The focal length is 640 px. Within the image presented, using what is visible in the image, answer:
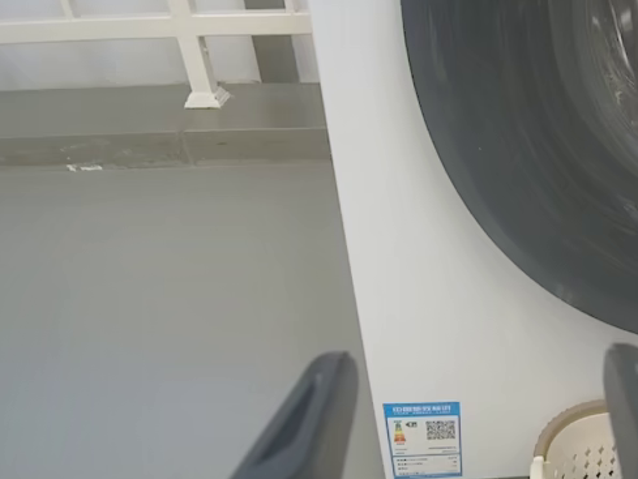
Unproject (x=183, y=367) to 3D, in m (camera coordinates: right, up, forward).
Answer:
(-0.153, -0.151, 0.825)

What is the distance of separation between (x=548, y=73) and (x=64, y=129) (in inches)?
41.07

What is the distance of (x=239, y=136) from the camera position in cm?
116.8

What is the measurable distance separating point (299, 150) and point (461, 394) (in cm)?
71.1

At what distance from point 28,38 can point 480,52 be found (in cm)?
106.3

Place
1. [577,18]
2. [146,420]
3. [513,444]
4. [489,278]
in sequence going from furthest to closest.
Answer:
[146,420] → [513,444] → [489,278] → [577,18]

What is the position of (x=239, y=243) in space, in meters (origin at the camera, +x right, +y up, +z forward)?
(-0.112, -0.006, 1.030)

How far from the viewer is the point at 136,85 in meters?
1.333

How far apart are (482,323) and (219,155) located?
0.817m

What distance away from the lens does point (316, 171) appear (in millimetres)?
1188

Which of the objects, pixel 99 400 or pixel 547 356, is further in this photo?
pixel 99 400

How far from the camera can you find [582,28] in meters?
0.363

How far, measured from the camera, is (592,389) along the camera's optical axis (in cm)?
50.8

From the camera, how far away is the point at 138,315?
3.029 feet

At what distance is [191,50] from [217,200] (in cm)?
26.3

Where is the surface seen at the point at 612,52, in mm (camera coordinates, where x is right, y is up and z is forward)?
(185, 121, 387)

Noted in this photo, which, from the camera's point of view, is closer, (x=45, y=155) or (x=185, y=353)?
(x=185, y=353)

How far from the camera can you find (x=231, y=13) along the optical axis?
114.6 cm

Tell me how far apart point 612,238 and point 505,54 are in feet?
0.466

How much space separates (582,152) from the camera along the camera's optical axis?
379 mm

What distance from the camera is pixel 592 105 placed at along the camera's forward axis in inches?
14.98

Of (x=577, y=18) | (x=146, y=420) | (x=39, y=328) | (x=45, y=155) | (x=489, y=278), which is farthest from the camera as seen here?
(x=45, y=155)

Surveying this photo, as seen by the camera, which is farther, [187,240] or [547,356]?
[187,240]
